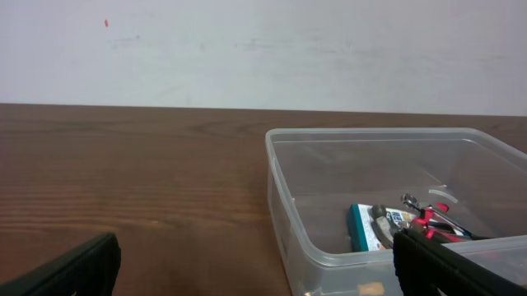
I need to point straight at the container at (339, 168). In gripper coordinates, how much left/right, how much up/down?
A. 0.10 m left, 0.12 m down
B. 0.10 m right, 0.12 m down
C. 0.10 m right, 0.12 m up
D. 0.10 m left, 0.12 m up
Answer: B
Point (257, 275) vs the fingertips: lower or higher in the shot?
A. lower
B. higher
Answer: A
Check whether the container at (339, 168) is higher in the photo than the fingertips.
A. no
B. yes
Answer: B
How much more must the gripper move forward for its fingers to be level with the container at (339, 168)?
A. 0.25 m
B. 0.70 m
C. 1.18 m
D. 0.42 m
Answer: A
